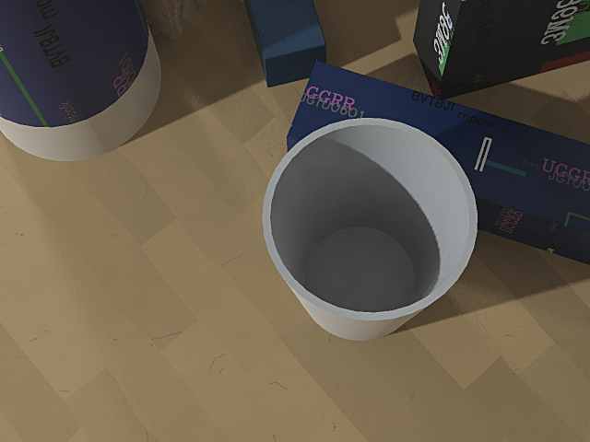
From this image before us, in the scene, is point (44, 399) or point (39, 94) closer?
point (39, 94)

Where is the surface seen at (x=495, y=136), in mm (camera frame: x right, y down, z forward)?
(89, -38, 436)

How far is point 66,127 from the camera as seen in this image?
0.44 meters

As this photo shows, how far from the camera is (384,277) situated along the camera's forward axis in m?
0.45

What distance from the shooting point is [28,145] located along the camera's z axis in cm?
46.8

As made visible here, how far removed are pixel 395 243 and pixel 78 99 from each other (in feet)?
0.52

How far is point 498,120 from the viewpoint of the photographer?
43.8 cm

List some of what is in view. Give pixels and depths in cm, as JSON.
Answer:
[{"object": "cup", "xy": [369, 225], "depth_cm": 45.7}]

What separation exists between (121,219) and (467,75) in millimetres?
179

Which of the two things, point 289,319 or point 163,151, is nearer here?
point 289,319

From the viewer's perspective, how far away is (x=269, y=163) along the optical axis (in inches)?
18.69

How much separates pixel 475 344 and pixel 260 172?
0.13m

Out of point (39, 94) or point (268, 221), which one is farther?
point (39, 94)

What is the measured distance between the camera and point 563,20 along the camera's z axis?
0.44m

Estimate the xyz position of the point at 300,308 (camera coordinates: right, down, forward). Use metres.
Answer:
(0.003, 0.040, 0.451)

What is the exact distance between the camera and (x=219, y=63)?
0.49 metres

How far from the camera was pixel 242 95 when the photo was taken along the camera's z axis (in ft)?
1.60

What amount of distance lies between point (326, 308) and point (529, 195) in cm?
12.2
